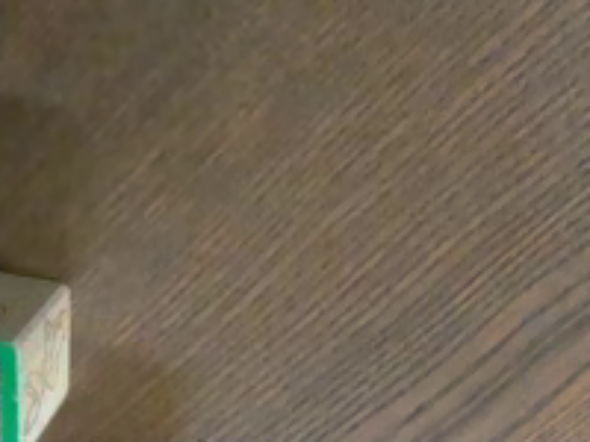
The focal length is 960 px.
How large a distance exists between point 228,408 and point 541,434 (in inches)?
2.94

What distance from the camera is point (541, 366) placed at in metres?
0.214

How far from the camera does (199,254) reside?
21.6 cm

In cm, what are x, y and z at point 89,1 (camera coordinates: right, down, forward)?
(-3.9, -4.3, 19.9)

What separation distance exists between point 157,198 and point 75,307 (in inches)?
1.35

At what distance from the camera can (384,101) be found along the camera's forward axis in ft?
0.648

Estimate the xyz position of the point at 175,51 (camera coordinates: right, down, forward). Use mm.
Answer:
(-23, -34, 200)

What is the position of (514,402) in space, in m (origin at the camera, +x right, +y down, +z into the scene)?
(0.052, 0.043, 0.218)

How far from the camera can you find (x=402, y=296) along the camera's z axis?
21.2 cm

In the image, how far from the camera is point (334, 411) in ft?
0.738

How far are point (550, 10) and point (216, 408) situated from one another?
0.118m

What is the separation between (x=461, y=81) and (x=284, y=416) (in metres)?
0.090

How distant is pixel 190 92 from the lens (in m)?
0.203

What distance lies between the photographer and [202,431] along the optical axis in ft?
0.762

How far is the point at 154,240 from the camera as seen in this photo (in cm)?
21.6

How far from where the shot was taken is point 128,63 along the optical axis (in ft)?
0.665

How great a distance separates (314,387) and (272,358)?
12mm

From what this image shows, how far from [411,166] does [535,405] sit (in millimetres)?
65
